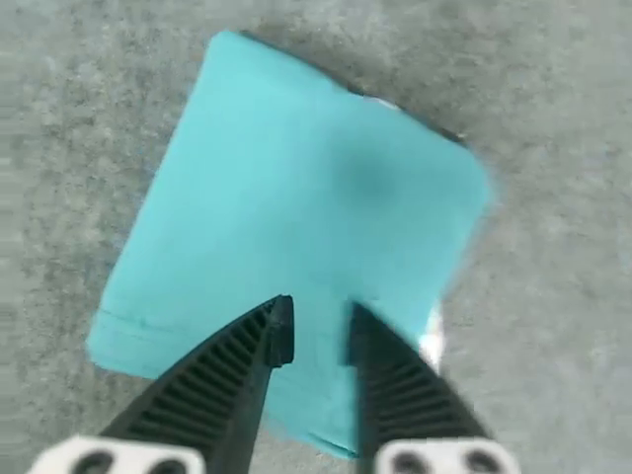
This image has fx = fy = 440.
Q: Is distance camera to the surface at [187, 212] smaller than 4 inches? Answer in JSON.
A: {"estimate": false}
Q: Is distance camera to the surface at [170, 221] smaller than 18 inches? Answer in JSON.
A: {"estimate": true}
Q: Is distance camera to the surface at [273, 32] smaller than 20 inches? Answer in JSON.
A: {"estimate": true}
